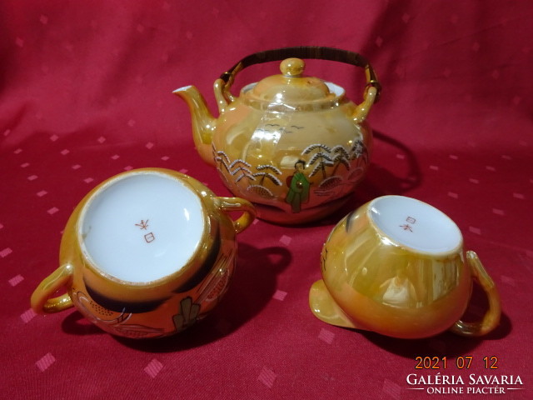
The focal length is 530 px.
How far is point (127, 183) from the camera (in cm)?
32.8
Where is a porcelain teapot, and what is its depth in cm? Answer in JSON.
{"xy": [286, 135], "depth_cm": 39.1}
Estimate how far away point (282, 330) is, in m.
0.358
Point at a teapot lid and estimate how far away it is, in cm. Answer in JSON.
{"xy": [291, 86], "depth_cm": 41.0}
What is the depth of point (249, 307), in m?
0.372
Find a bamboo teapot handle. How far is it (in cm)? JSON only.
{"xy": [301, 54], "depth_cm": 46.5}
